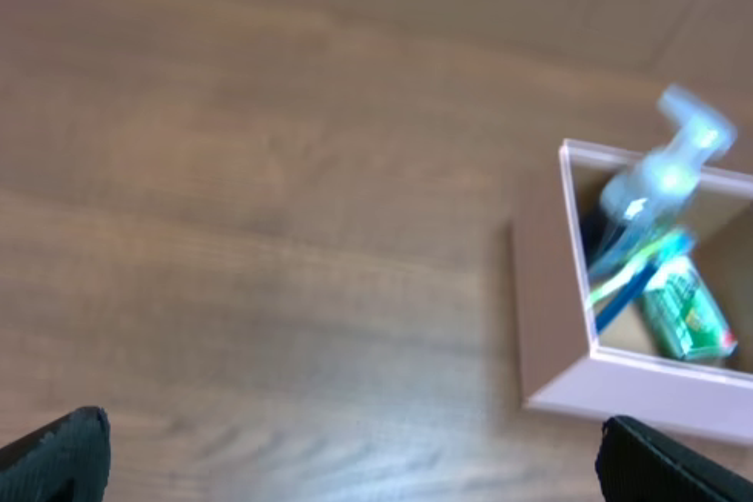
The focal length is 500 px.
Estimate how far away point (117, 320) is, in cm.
37.4
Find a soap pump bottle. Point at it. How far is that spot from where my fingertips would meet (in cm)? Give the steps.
Where the fingertips would meet: at (352, 432), depth ~ 9.5 cm
Soap pump bottle: at (649, 192), depth ~ 36.5 cm
Ahead = object depth - fingertip depth = 36.5 - 9.5 = 27.0 cm
Right of the fingertips ~ 21.5 cm
Down from the fingertips ~ -8.1 cm
Distance = sqrt(ahead**2 + right**2 + down**2) = sqrt(27.0**2 + 21.5**2 + (-8.1)**2) = 35.5 cm
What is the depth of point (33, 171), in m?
0.440
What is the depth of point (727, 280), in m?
0.436
